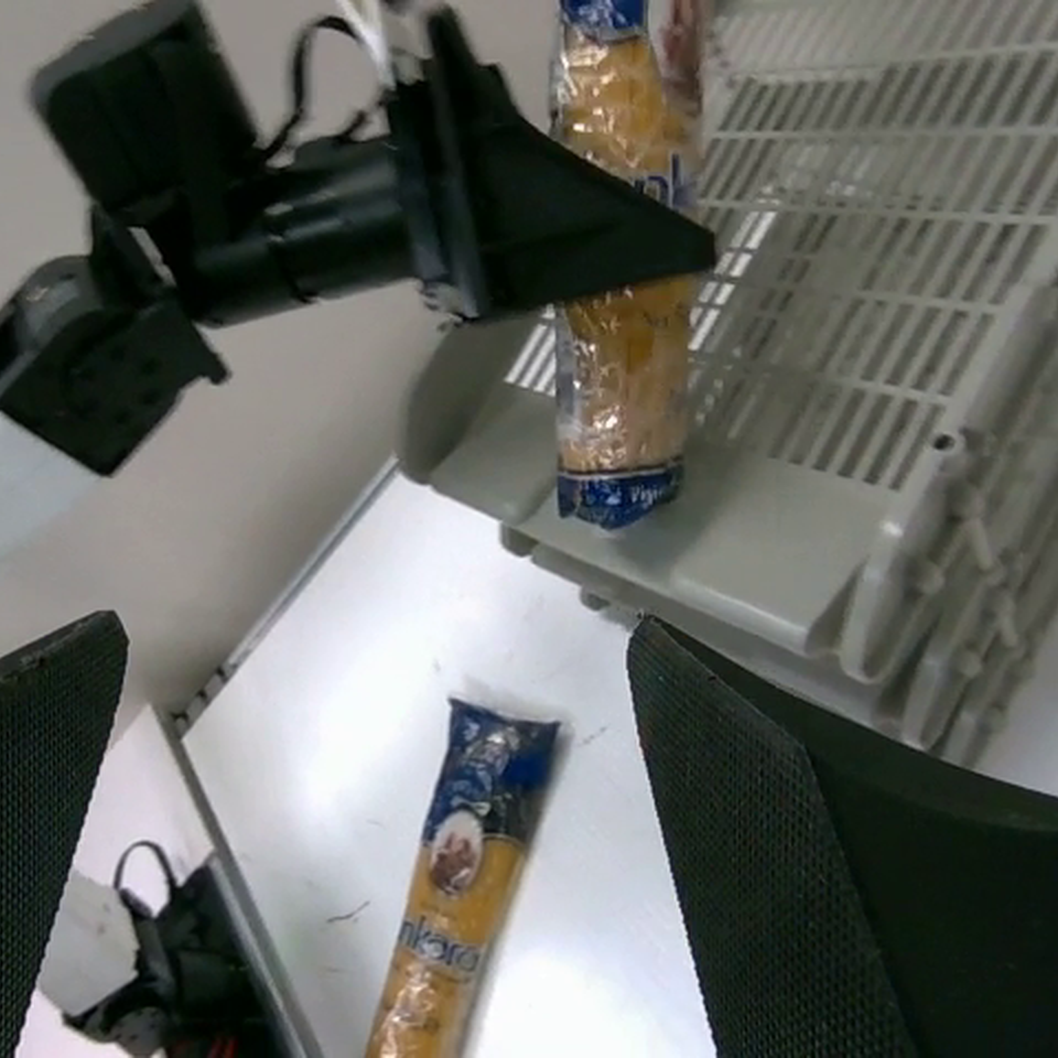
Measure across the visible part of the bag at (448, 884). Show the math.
Real size ≈ 6.8 cm
Opposite edges: (412, 876), (512, 900)
Size in the image = √((512 - 412)² + (900 - 876)²) = 103 px
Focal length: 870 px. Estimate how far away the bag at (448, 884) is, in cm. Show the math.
Depth = focal length × real size / size in the image = 870 × 6.8 / 103 = 57.4 cm
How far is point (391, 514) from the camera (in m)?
0.78
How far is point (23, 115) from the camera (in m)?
0.56
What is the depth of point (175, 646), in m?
0.85
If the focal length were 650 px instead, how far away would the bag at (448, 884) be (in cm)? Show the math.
Depth = focal length × real size / size in the image = 650 × 6.8 / 103 = 42.9 cm
